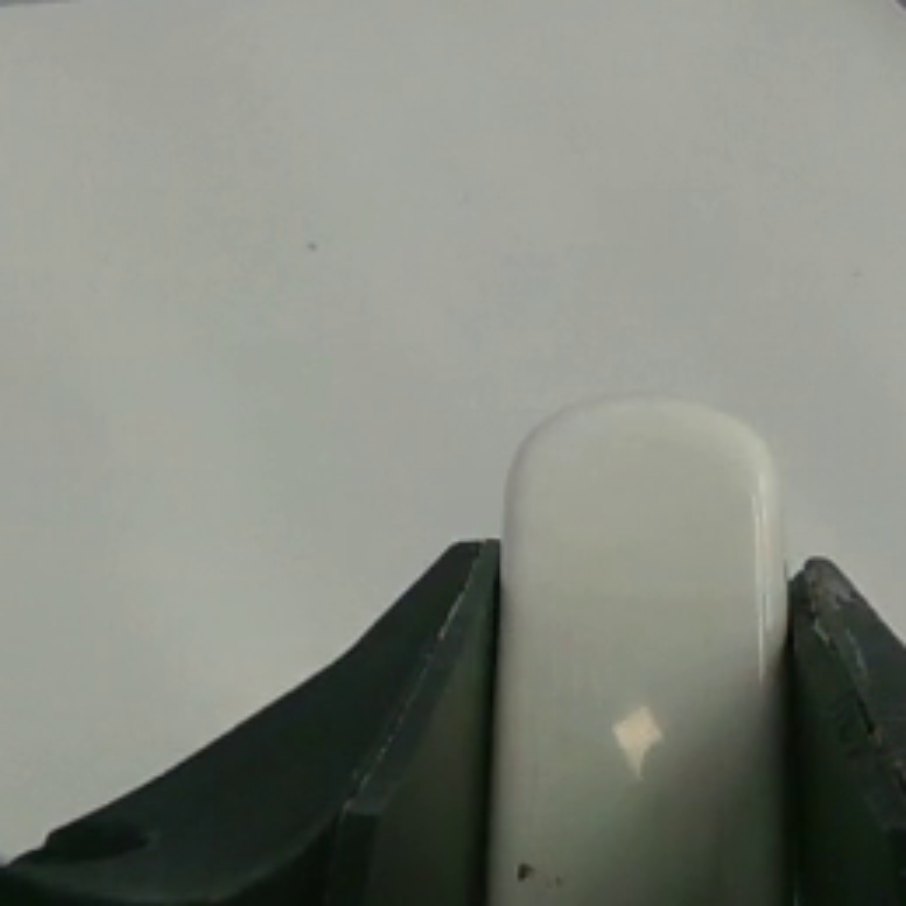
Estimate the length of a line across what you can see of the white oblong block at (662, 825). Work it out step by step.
True size ~ 2.5 cm
Edge pixels: (491, 825), (785, 825)
Size in the image = 785 - 491 = 294 px
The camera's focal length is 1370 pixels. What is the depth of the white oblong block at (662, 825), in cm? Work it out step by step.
Depth = focal length * true size / size in the image = 1370 * 2.5 / 294 = 11.6 cm
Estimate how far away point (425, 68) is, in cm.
64.6
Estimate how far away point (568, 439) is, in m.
0.132
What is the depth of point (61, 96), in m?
0.557
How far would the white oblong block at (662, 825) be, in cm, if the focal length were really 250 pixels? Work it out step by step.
Depth = focal length * true size / size in the image = 250 * 2.5 / 294 = 2.1 cm
